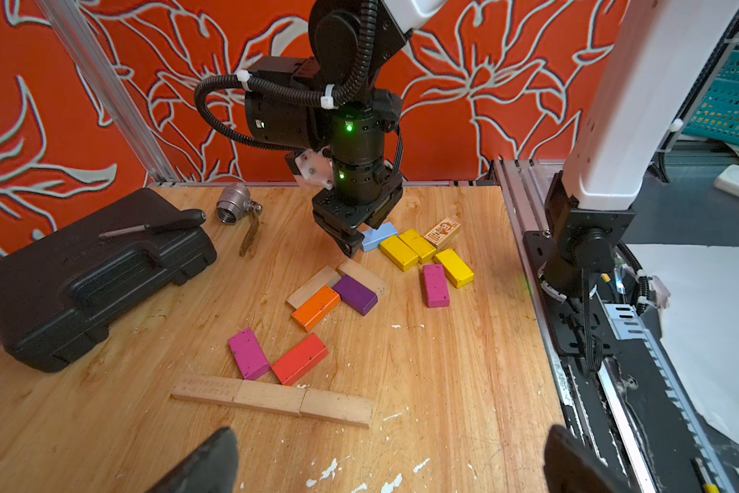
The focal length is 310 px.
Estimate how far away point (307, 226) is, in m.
0.543
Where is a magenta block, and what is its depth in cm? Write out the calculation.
Position in the image: (249, 353)
Edges: (237, 334), (260, 377)
Size in pixels = sqrt((260 - 237)^2 + (377 - 334)^2) = 49 px
True size: about 6.2 cm
Distance from the camera = focal length * true size / size in pixels = 310 * 6.2 / 49 = 39.2 cm
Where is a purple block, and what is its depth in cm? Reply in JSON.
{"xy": [355, 294], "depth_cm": 42.2}
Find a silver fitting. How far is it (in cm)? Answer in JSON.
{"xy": [235, 210], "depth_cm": 53.6}
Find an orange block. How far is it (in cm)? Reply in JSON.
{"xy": [316, 308], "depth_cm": 41.3}
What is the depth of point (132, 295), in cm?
41.6
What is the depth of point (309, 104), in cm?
26.2
